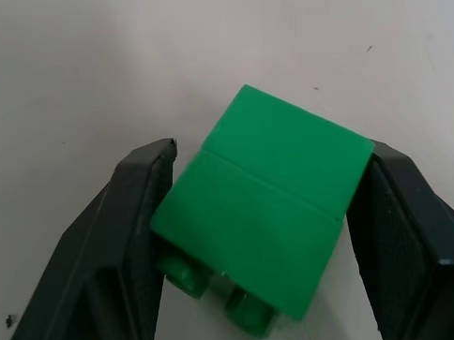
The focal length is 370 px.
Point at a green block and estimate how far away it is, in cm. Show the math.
Location: (255, 208)
Edge pixels: (179, 178), (333, 246)
Size in the image = sqrt((333 - 179)**2 + (246 - 178)**2) = 168 px
Real size ~ 3.3 cm
Depth = focal length * real size / size in the image = 370 * 3.3 / 168 = 7.3 cm
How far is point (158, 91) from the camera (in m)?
0.123
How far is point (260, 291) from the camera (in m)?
0.066
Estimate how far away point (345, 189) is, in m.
0.076
